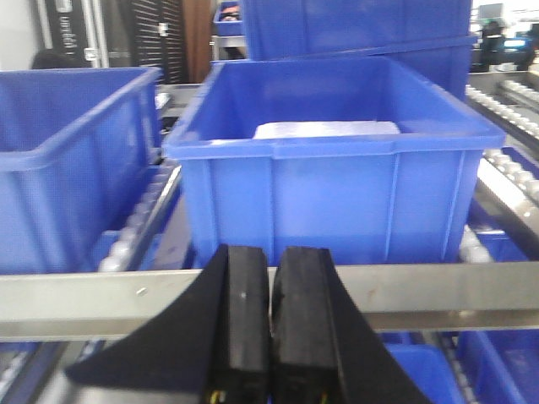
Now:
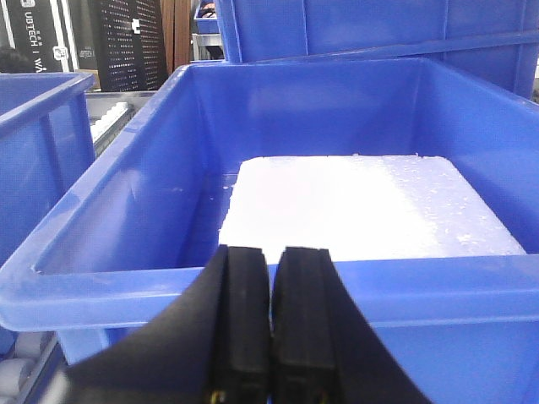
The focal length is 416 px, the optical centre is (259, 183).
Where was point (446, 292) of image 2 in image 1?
[341, 142]
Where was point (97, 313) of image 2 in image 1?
[213, 152]
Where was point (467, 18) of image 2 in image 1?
[416, 28]
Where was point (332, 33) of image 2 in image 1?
[322, 39]
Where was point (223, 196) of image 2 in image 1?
hidden
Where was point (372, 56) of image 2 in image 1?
[351, 55]
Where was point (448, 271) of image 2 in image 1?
[345, 137]
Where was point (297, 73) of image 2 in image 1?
[299, 67]
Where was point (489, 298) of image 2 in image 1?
[357, 144]
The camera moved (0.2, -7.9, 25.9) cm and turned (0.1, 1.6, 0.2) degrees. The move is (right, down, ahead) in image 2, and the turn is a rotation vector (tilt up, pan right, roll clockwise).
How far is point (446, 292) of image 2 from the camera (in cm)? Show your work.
Match in image 1: (341, 142)
Lens distortion: small
Without the rotation = (341, 142) rotated by (-0.1, -1.6, -0.2) degrees = (329, 143)
Disparity in y = 143 - 292 = -149 px
Pixels from centre = 143 - 183 = -40 px
Depth = (focal length * move down - pixels from centre * move ahead) / disparity = (416 * (-7.9) - (-40) * 25.9) / (-149) = (-3286.4 - (-1036)) / (-149) = -2250.4 / (-149) = 15.1 cm
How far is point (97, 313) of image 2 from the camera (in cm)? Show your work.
Match in image 1: (213, 152)
Lens distortion: small
Without the rotation = (213, 152) rotated by (-0.1, -1.6, -0.2) degrees = (201, 153)
Disparity in y = 153 - 313 = -160 px
Pixels from centre = 153 - 183 = -30 px
Depth = (focal length * move down - pixels from centre * move ahead) / disparity = (416 * (-7.9) - (-30) * 25.9) / (-160) = (-3286.4 - (-777)) / (-160) = -2509.4 / (-160) = 15.7 cm
